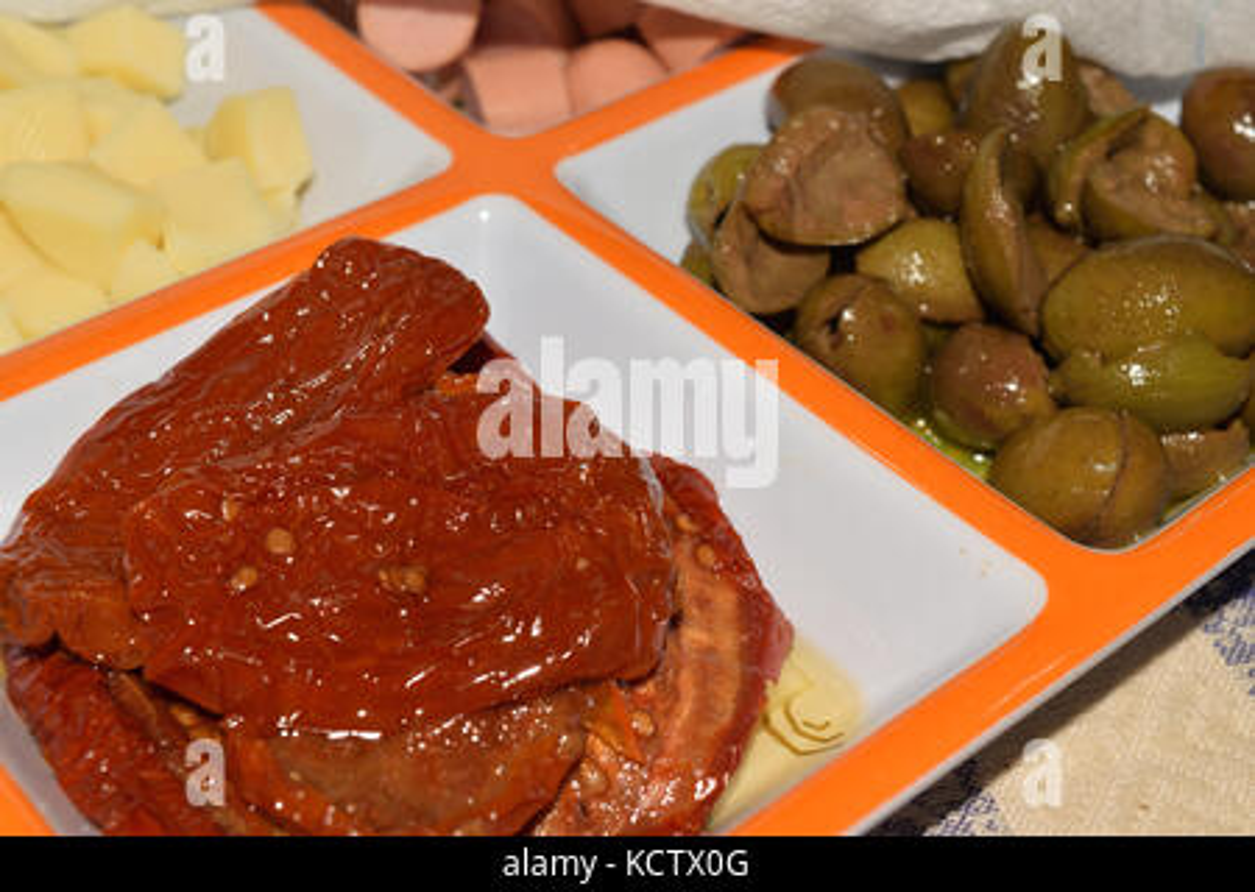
which is nearer, the sliced sausage at (517, 87) or the green olive at (999, 241)

The green olive

which is nearer, the point at (341, 628) or the point at (522, 263)

The point at (341, 628)

How far is the point at (913, 466) from where the picture was taken in inches?

Roughly 9.1 in

Is the separation between the point at (553, 344) and the camera under 4 in? Yes or no?

No

What is the true 3D distance from the green olive at (999, 241) to the sliced sausage at (517, 87) in inches?

Roughly 3.3 in

